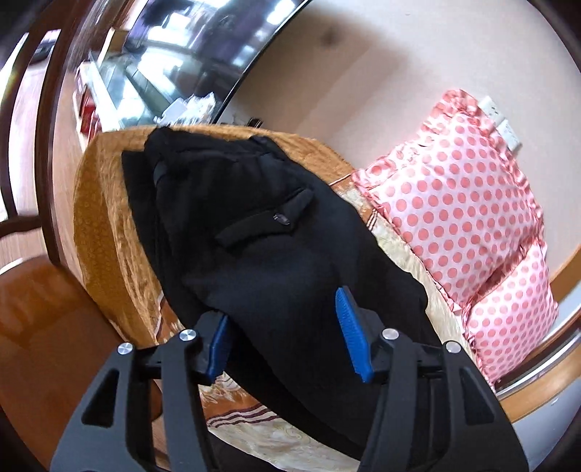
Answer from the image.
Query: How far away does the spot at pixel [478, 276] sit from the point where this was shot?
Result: 0.435 m
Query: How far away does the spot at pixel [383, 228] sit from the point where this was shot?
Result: 0.430 m
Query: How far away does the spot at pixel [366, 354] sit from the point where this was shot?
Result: 0.067 m
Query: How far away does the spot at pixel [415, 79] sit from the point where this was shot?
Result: 0.453 m
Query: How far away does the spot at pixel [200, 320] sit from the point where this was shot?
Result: 0.084 m
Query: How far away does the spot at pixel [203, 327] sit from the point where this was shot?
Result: 0.080 m
